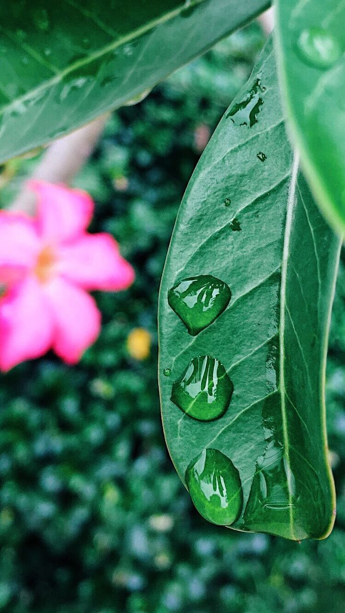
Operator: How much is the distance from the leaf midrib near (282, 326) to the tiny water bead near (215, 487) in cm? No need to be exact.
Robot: 2cm
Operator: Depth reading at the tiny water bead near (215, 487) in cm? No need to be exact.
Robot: 10cm
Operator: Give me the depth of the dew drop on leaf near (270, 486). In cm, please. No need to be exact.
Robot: 10cm
